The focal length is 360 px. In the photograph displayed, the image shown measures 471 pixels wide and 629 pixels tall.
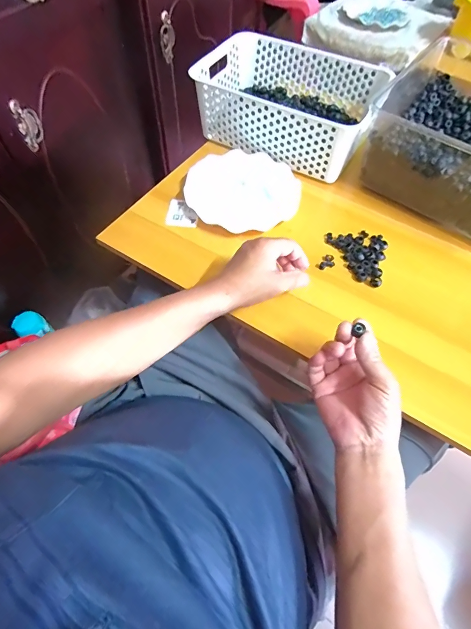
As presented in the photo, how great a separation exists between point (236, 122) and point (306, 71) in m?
0.20

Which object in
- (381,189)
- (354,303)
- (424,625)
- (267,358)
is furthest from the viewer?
(267,358)

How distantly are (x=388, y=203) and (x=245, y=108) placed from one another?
0.29 meters

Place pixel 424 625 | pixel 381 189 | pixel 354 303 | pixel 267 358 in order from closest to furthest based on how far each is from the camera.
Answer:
pixel 424 625 → pixel 354 303 → pixel 381 189 → pixel 267 358

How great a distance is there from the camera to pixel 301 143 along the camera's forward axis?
0.58 metres

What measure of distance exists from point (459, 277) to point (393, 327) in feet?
0.44

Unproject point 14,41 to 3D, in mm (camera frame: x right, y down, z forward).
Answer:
(-341, -422, 557)

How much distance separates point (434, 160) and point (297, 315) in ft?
0.98

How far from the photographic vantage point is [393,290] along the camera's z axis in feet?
1.68

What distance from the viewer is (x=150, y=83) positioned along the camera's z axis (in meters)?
0.82

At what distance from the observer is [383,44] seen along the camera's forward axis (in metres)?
0.91

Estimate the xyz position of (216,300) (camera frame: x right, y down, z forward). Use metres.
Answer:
(-0.022, -0.016, 0.414)

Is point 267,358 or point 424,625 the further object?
point 267,358

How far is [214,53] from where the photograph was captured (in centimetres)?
64.2

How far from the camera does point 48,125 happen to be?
0.69m

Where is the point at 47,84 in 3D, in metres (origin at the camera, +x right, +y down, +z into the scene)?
(-0.331, -0.403, 0.634)

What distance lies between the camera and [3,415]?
304 millimetres

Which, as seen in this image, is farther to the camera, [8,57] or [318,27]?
[318,27]

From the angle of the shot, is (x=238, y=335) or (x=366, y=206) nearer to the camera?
(x=366, y=206)

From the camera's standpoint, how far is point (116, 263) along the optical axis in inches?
41.10

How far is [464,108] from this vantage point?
646mm

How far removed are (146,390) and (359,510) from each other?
272mm

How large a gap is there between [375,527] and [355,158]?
1.883 ft
